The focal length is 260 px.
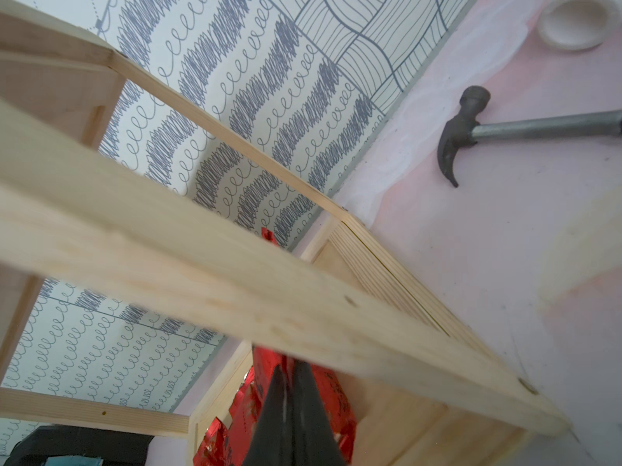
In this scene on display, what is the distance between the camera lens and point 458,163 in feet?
0.63

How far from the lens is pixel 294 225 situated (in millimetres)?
358

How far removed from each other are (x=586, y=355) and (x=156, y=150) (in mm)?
339

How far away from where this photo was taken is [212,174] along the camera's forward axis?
0.962 ft

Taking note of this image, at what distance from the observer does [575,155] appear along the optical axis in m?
0.14

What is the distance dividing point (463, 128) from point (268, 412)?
0.642 feet

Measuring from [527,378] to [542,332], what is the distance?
20 mm

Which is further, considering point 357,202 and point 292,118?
point 292,118

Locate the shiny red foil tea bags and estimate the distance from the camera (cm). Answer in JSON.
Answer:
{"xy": [335, 407], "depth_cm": 14.4}

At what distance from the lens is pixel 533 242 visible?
0.463ft

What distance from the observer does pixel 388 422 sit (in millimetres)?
137

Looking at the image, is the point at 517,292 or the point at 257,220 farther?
the point at 257,220

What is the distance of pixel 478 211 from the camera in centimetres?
16.8

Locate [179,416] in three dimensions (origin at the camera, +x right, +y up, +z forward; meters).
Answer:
(-0.158, -0.203, 0.300)

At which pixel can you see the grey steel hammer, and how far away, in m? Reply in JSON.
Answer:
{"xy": [549, 128], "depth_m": 0.149}

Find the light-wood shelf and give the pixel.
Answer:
(162,258)

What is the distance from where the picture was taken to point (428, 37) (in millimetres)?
292

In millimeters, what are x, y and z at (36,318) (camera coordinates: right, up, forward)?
(-370, -107, 320)

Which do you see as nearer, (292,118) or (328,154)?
(292,118)

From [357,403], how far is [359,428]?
1.1 centimetres
